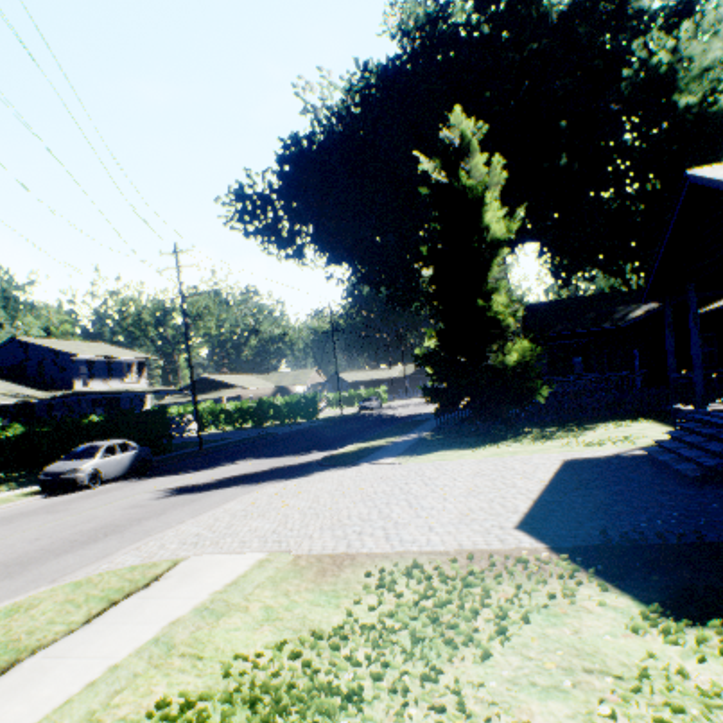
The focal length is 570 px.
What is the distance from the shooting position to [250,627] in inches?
248

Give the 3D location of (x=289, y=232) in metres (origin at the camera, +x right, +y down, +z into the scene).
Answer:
(-6.24, -10.83, 51.29)

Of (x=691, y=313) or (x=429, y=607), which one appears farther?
(x=691, y=313)

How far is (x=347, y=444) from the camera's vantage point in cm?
2850

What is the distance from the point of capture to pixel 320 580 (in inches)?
303

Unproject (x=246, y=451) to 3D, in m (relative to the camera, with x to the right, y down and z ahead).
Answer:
(-6.17, 4.93, 30.33)

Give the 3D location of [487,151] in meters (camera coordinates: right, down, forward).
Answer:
(8.73, -14.32, 42.31)

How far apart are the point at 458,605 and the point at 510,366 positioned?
18525 millimetres

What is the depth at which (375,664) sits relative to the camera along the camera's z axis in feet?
16.6

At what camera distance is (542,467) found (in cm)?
1531

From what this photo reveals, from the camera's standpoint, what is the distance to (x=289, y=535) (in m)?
10.4

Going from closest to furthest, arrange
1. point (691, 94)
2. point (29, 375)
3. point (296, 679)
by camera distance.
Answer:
point (296, 679), point (691, 94), point (29, 375)

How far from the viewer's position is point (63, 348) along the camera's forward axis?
48182mm

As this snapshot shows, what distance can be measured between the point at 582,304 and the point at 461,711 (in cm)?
3216

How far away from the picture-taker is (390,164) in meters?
47.8

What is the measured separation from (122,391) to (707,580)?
46.5 metres

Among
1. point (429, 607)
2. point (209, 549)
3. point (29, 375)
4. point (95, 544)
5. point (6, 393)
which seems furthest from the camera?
point (29, 375)

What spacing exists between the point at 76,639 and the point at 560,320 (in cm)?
2956

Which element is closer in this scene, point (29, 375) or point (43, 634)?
point (43, 634)

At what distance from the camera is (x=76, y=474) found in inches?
797

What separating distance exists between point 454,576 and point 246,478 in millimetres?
13172

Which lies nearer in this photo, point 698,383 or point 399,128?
point 698,383

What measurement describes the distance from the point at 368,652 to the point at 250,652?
126 cm
